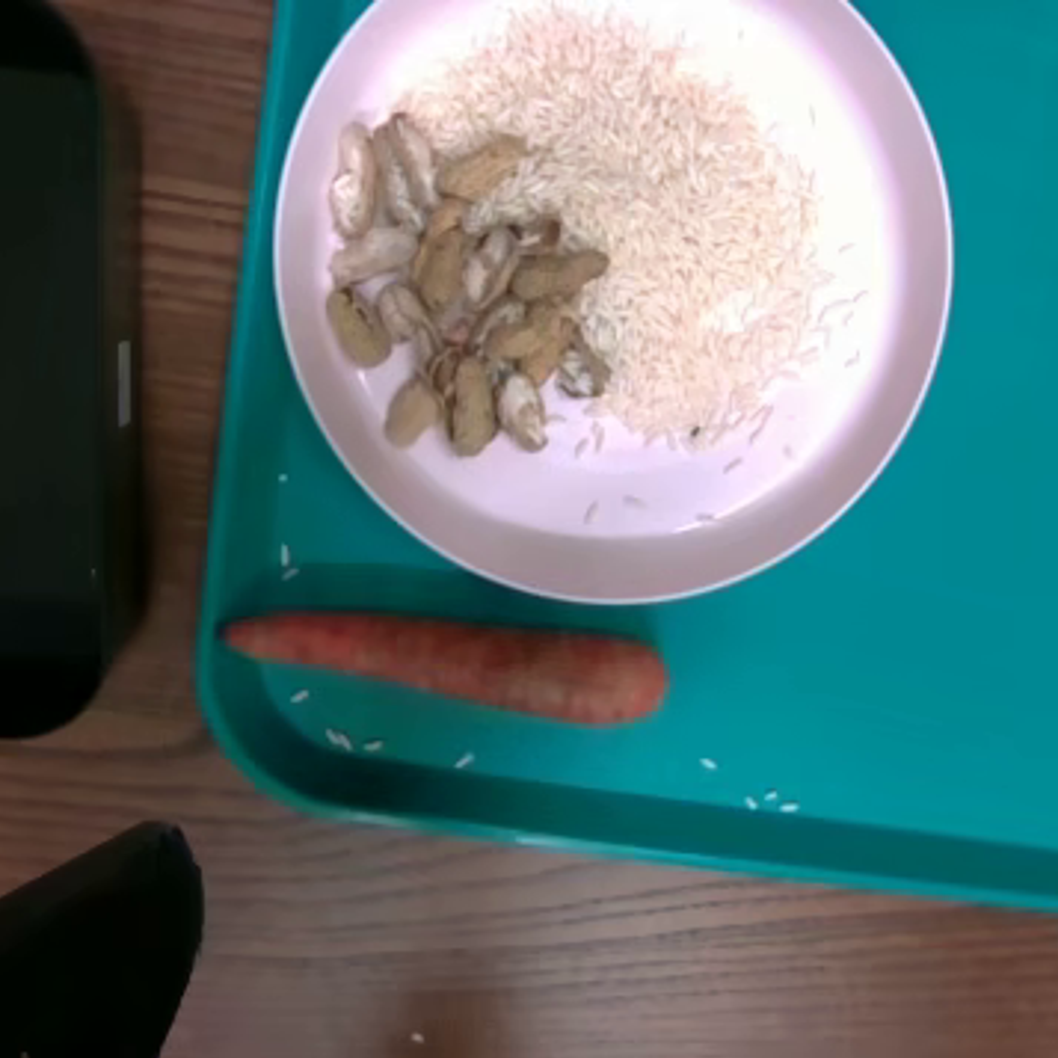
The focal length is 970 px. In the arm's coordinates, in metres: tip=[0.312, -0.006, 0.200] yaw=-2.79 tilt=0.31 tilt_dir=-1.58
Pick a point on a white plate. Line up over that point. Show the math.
White plate: pixel (629, 523)
Where the gripper would land: (562, 539)
Offset right in the picture ≈ 0.021 m
Offset up in the picture ≈ 0.004 m
Picture right, in the arm's axes = (cos(yaw), sin(yaw)) = (cos(-2.79), sin(-2.79)) = (-0.939, -0.344)
Picture up, in the arm's axes = (-sin(yaw), cos(yaw)) = (0.344, -0.939)
Move = offset right × picture right + offset up × picture up = 0.021 × (-0.939, -0.344) + 0.004 × (0.344, -0.939) = (-0.018, -0.011) m
Goal = tip + move = (0.312, -0.006) + (-0.018, -0.011) = (0.294, -0.017) m
Length of the move = √((-0.018)² + (-0.011)²) = 0.021 m
Already lined up (within 0.02 m)? 0.021 ≥ 0.02, so no
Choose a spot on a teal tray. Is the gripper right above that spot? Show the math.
Teal tray: pixel (940, 680)
Where the gripper would land: (562, 539)
Offset right in the picture ≈ 0.124 m
Offset up in the picture ≈ -0.050 m
Picture right, in the arm's axes = (cos(yaw), sin(yaw)) = (cos(-2.79), sin(-2.79)) = (-0.939, -0.344)
Picture up, in the arm's axes = (-sin(yaw), cos(yaw)) = (0.344, -0.939)
Move = offset right × picture right + offset up × picture up = 0.124 × (-0.939, -0.344) + (-0.050) × (0.344, -0.939) = (-0.134, 0.004) m
Goal = tip + move = (0.312, -0.006) + (-0.134, 0.004) = (0.178, -0.002) m
Length of the move = √((-0.134)² + 0.004²) = 0.134 m
Lined up (within 0.02 m)? 0.134 ≥ 0.02, so no
